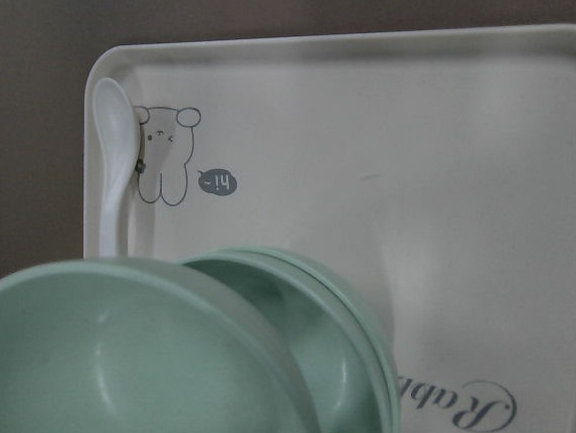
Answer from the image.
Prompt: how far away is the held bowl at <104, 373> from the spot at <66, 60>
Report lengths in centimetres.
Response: 23.5 centimetres.

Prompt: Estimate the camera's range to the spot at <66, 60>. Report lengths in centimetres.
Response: 32.9 centimetres.

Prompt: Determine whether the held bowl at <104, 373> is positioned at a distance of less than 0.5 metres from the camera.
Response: Yes.

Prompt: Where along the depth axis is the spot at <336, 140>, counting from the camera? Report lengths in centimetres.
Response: 24.2 centimetres.

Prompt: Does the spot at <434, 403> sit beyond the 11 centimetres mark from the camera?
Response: Yes.

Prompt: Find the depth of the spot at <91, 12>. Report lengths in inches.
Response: 12.3 inches.

